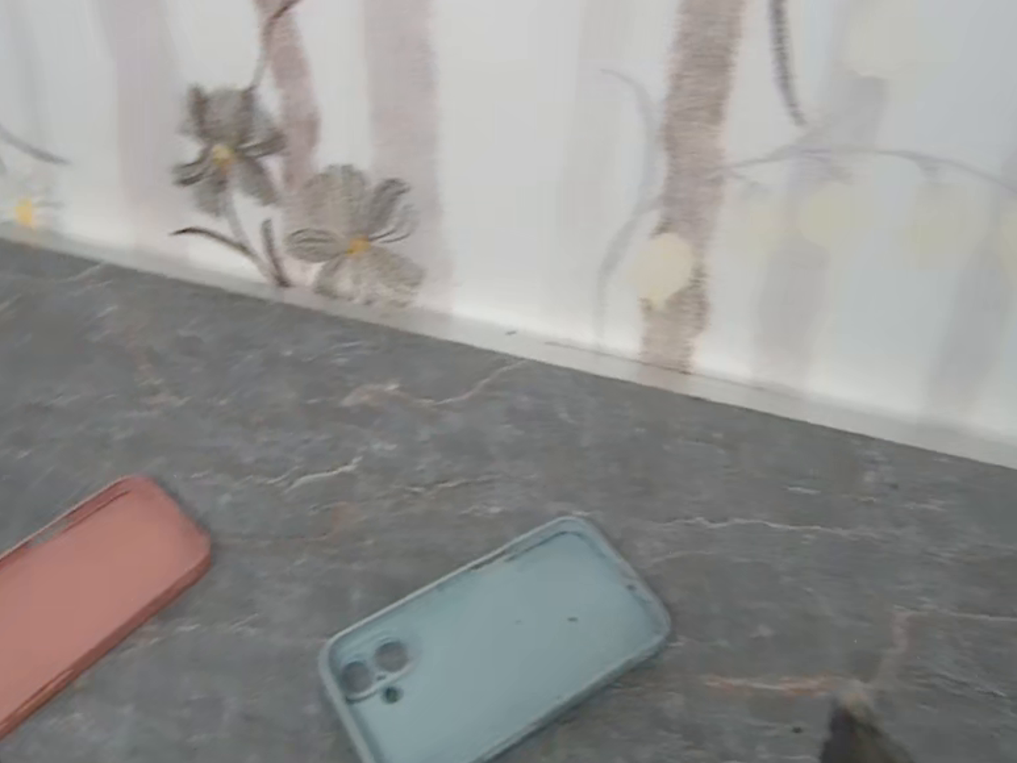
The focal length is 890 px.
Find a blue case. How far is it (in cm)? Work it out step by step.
Pixel: (504, 643)
Opposite edges: (348, 736), (630, 567)
Apparent size = sqrt((630 - 348)**2 + (736 - 567)**2) = 329 px
Real size ~ 15.3 cm
Depth = focal length * real size / apparent size = 890 * 15.3 / 329 = 41.4 cm
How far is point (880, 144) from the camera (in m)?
0.477
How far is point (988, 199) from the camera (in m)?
0.473
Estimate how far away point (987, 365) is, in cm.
51.3
